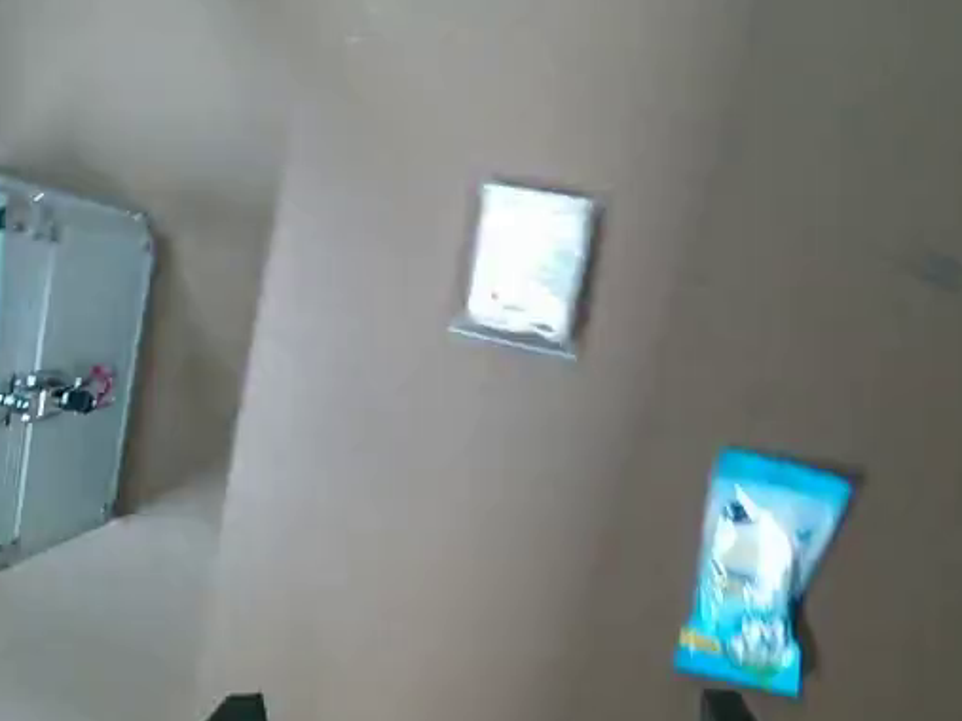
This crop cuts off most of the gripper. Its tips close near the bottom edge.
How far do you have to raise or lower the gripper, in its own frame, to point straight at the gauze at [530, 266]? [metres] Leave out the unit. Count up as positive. 0.135
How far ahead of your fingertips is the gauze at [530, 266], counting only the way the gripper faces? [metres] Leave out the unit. 0.379
